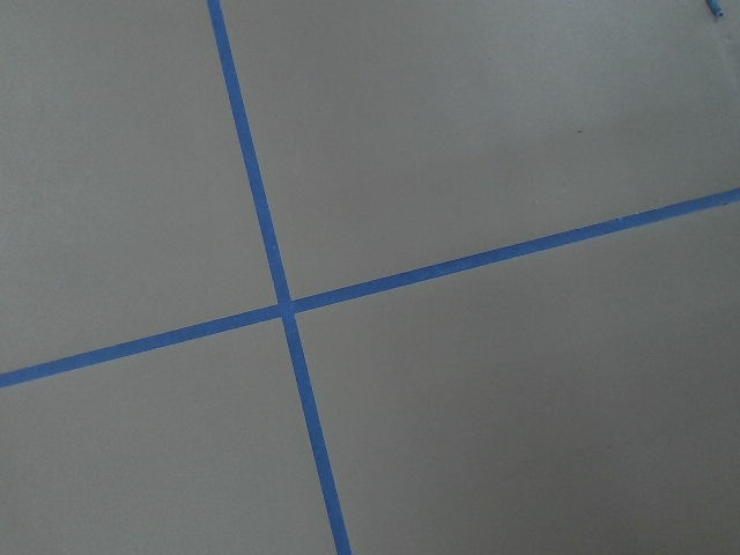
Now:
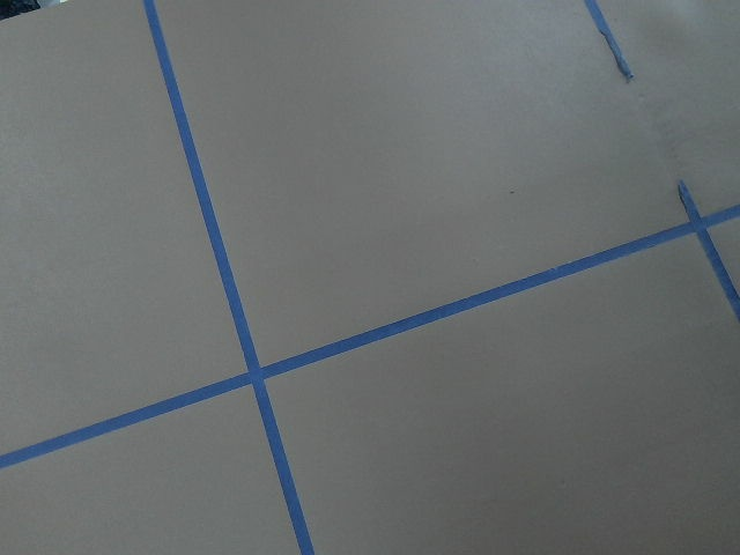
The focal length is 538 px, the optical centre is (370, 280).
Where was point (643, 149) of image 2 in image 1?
[726, 97]
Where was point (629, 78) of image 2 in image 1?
[718, 16]
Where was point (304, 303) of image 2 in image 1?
[344, 234]
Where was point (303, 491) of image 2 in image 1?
[330, 436]
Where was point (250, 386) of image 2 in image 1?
[279, 320]
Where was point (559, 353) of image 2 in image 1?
[616, 310]
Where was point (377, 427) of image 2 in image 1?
[415, 373]
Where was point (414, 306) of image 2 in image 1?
[464, 248]
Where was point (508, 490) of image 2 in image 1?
[550, 451]
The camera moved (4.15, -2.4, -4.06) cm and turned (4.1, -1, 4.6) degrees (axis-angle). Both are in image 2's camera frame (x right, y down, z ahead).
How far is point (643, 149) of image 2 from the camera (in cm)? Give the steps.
Same point in image 1: (726, 97)
Lens distortion: small
Corrected for the turn = (726, 97) rotated by (-4.1, 1, -4.6) degrees = (717, 109)
Parallax in x = 717 − 643 = 74 px
Pixels from centre = 717 − 370 = 347 px
Depth = (focal length × move right − pixels from centre × move ahead) / parallax = (538 × 4.15 − 347 × (-4.06)) / 74 = (2232.7 − (-1408.82)) / 74 = 3641.52 / 74 = 49.2 cm
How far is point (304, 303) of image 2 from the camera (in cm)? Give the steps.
Same point in image 1: (344, 234)
Lens distortion: small
Corrected for the turn = (344, 234) rotated by (-4.1, 1, -4.6) degrees = (351, 274)
Parallax in x = 351 − 304 = 47 px
Pixels from centre = 351 − 370 = -19 px
Depth = (focal length × move right − pixels from centre × move ahead) / parallax = (538 × 4.15 − (-19) × (-4.06)) / 47 = (2232.7 − 77.14) / 47 = 2155.56 / 47 = 45.9 cm
